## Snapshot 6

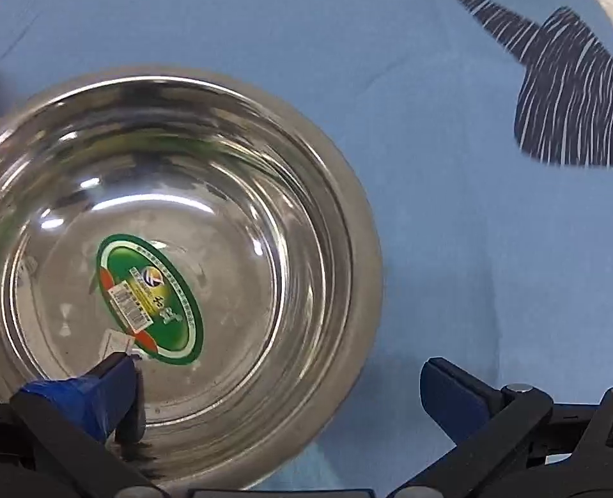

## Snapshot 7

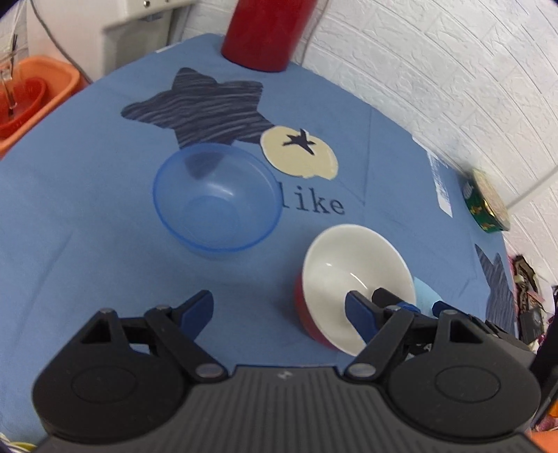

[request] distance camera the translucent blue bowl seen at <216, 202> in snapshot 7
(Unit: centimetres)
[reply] 23.4 cm.
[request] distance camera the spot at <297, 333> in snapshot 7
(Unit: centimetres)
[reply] 20.3 cm.
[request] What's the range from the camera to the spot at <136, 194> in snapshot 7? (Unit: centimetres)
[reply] 20.4 cm.
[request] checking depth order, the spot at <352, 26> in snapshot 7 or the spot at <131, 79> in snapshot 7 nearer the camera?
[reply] The spot at <131, 79> in snapshot 7.
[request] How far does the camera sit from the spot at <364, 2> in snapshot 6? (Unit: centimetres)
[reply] 27.2 cm.
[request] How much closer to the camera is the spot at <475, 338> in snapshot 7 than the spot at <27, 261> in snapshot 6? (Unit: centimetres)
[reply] 7.0 cm.
